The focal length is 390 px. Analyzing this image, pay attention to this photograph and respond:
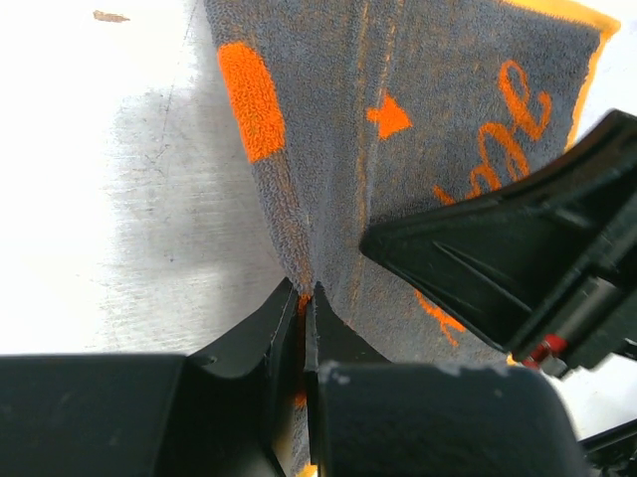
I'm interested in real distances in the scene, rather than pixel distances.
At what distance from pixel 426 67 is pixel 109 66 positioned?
0.486 feet

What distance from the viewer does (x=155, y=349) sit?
0.198 metres

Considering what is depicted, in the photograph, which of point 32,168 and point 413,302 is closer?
point 32,168

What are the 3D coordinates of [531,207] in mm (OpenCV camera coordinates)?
(83, -14, 150)

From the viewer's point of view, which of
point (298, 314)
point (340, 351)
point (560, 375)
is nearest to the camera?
point (340, 351)

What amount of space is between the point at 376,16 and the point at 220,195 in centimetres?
11.2

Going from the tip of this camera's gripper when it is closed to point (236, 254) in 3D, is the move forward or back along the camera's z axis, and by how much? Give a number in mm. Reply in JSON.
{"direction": "forward", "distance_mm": 49}

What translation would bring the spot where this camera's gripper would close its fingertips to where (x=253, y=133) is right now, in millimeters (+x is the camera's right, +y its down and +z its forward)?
(-21, -62, 12)

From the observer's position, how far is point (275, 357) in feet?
0.252

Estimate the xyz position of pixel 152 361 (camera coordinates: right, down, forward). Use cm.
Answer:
(-1.4, 1.0, 3.4)

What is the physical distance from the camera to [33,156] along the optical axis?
154 millimetres

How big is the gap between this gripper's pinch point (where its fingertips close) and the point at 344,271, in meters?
0.071

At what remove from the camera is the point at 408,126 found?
0.678ft

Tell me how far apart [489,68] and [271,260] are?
6.27 inches

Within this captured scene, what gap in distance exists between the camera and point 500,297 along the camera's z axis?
167mm

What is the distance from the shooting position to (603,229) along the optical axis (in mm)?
134

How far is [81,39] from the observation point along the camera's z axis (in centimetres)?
14.8

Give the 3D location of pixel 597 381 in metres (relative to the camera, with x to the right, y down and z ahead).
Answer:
(0.269, 0.132, 0.369)

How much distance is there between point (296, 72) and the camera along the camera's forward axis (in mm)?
174

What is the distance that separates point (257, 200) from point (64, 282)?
94mm

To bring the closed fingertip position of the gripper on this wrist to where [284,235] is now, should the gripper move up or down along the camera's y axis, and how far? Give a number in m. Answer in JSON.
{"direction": "up", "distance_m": 0.020}

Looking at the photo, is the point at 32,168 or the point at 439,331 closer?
the point at 32,168

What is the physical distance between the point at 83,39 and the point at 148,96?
2.9 cm

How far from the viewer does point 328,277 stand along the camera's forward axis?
211 mm

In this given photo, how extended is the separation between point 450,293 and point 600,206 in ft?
0.222

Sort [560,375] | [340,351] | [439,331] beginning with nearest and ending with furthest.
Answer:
[340,351] < [560,375] < [439,331]

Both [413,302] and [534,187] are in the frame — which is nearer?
[534,187]
